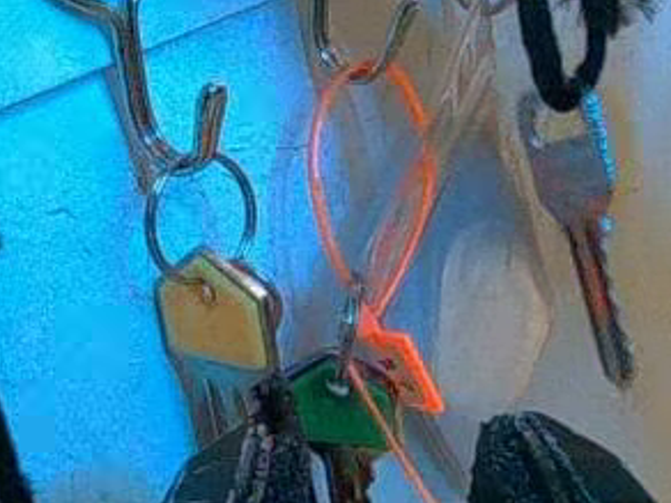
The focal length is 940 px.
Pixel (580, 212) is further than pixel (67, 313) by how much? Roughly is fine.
0.06 m
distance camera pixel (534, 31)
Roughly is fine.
0.16 m
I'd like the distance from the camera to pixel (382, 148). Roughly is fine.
0.17 m
